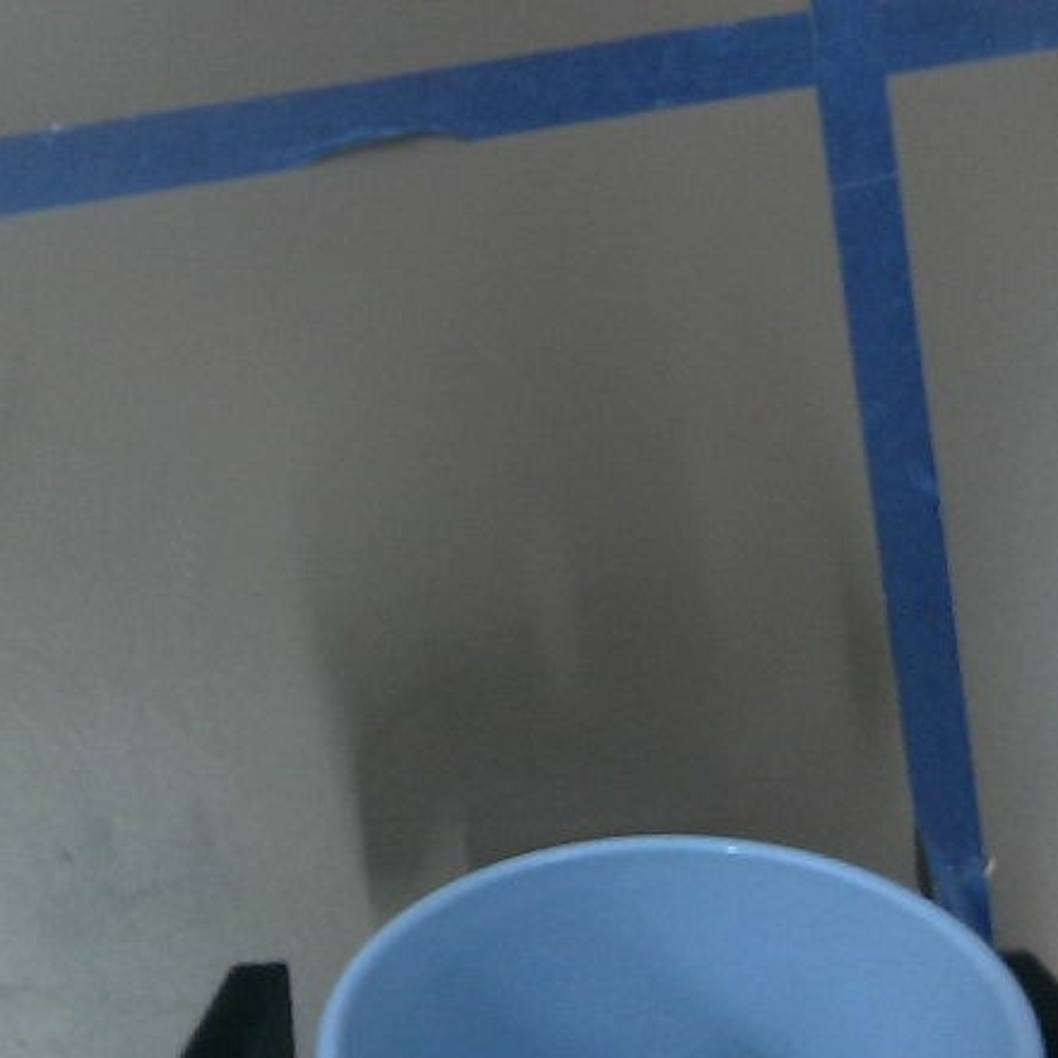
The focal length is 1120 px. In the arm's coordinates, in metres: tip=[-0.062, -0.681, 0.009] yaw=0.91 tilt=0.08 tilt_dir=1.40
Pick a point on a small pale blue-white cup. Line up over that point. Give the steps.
Small pale blue-white cup: at (623, 996)
Going straight down, the gripper lands at: (624, 982)
Gap right in the image ≈ -0.001 m
Gap up in the image ≈ 0.001 m
Image right, in the arm's axes = (cos(yaw), sin(yaw)) = (cos(0.91), sin(0.91)) = (0.614, 0.790)
Image up, in the arm's axes = (-sin(yaw), cos(yaw)) = (-0.790, 0.614)
Move = gap right × image right + gap up × image up = -0.001 × (0.614, 0.790) + 0.001 × (-0.790, 0.614) = (-0.001, 0.000) m
Target = tip + move = (-0.062, -0.681) + (-0.001, 0.000) = (-0.063, -0.681) m
Length of the move = √((-0.001)² + 0.000²) = 0.001 m
Lined up already (within 0.02 m)? 0.001 < 0.02, so yes
